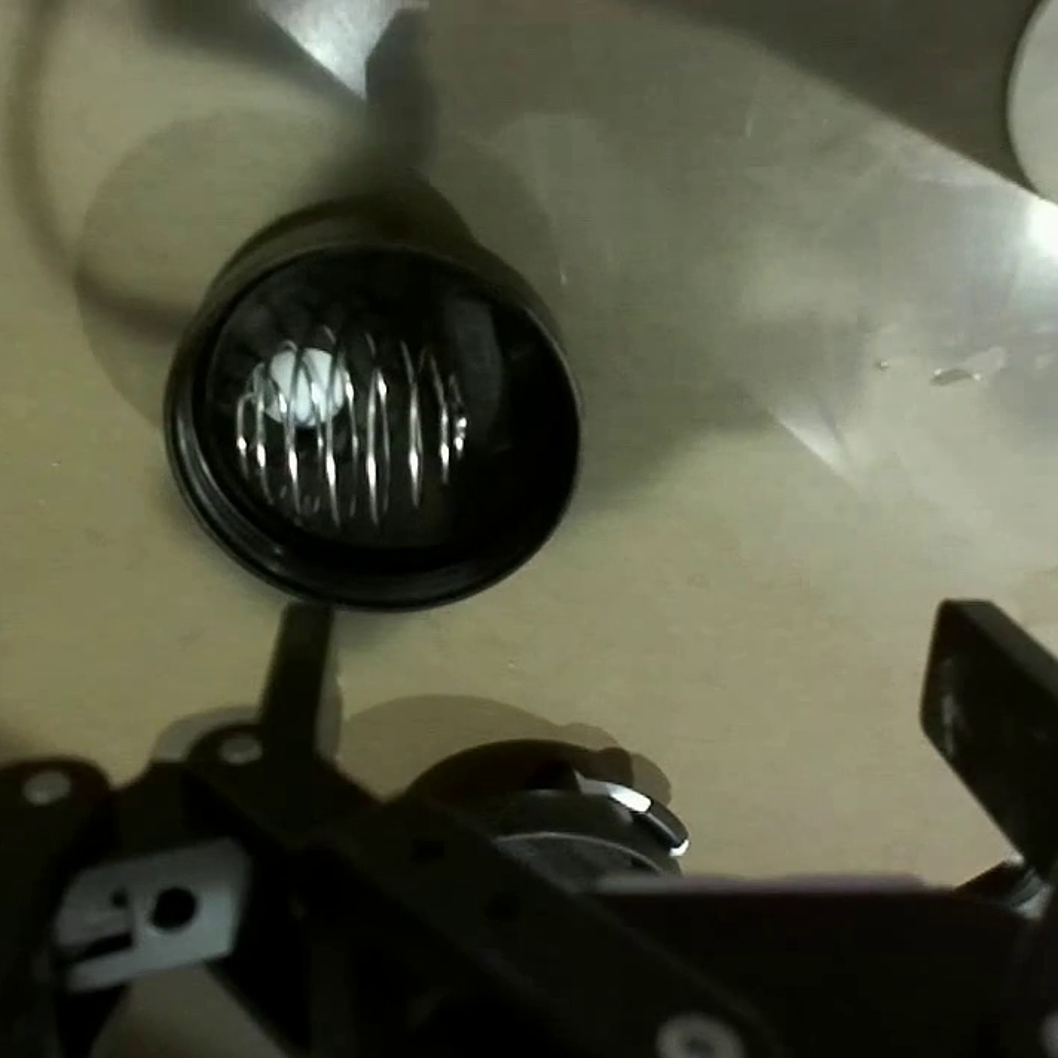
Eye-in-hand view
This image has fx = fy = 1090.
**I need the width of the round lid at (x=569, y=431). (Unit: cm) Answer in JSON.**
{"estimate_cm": 9.4}

